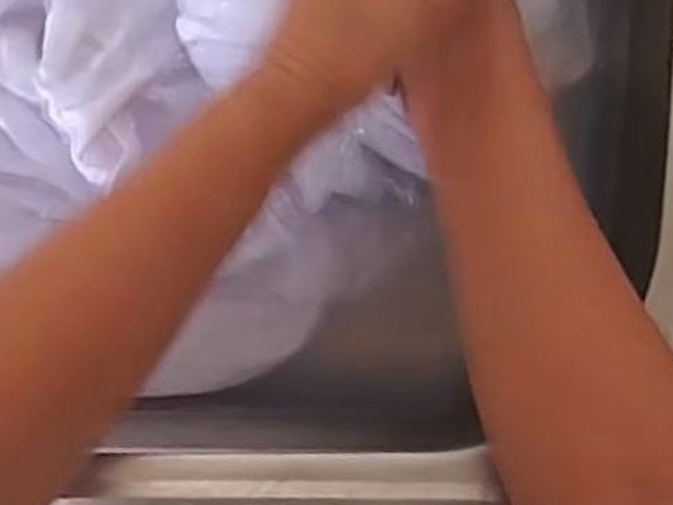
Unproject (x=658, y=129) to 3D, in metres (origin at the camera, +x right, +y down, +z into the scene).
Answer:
(0.146, -0.056, 0.375)

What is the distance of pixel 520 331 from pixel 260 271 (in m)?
0.132

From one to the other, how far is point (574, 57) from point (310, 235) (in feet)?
0.524

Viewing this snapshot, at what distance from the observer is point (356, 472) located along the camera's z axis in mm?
368

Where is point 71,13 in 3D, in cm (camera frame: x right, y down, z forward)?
(-11.4, -10.6, 39.9)

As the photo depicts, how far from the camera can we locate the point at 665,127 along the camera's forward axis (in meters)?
0.370

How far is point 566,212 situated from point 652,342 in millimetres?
62

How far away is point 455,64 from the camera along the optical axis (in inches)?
14.09

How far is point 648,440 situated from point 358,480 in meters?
0.125

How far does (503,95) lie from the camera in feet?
1.162

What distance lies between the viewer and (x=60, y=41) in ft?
1.301

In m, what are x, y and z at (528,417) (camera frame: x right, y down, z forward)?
(0.076, 0.064, 0.334)

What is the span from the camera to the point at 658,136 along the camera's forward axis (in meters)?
0.376

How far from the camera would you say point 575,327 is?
0.328 meters

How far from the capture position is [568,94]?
0.430 metres

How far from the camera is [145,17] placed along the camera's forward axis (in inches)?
15.89
